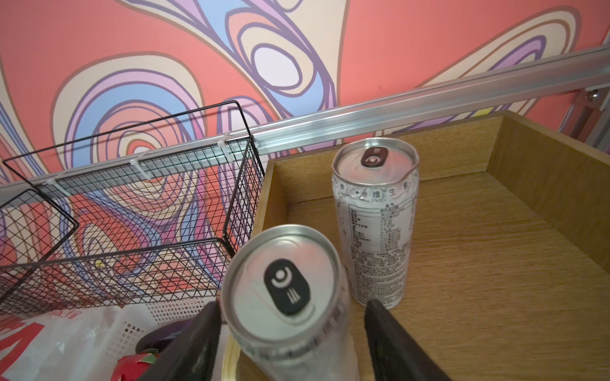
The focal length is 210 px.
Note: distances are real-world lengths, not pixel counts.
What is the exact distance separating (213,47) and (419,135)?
29.2 centimetres

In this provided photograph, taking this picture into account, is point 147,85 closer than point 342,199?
No

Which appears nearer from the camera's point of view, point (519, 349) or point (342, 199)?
point (342, 199)

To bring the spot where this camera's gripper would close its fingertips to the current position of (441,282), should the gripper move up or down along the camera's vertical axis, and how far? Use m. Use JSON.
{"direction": "down", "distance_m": 0.037}

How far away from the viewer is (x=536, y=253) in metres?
0.214

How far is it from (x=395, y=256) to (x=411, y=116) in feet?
0.595

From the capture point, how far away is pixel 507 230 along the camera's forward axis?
239 millimetres

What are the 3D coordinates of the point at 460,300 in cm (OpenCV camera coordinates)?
(15.8, 9.7, 20.0)

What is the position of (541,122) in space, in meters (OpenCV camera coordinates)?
(0.336, -0.085, 0.288)

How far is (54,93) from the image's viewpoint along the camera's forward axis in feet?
1.011

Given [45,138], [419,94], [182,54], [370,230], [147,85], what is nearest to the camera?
[370,230]

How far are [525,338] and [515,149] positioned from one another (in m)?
0.203

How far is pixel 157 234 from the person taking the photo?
46.2 centimetres

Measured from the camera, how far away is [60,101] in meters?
0.313

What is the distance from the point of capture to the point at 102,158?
36.5 cm

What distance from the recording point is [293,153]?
32.8 centimetres

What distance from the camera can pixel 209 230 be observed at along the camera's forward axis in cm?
44.9

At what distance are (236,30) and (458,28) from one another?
25.6 centimetres

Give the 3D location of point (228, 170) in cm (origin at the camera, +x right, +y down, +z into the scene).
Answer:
(-11.0, -3.2, 36.6)

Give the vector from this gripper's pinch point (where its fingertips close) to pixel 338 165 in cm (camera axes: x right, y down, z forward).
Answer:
(3.3, -6.6, 5.6)

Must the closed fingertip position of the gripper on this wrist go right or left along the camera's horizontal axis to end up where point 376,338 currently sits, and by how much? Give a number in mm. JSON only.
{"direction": "right", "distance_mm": 35}

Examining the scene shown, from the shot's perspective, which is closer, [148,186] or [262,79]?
[262,79]

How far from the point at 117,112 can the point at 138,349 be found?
0.540 m

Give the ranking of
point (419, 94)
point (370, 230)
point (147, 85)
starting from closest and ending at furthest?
point (370, 230), point (419, 94), point (147, 85)

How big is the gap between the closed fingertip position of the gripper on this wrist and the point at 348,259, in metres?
0.100

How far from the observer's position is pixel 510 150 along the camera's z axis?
27.0 cm

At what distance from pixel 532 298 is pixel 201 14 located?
43.3cm
